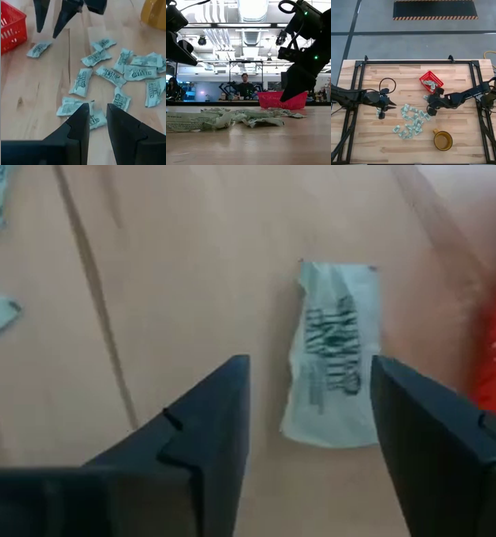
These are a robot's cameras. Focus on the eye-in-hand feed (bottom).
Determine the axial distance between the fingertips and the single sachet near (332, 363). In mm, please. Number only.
28

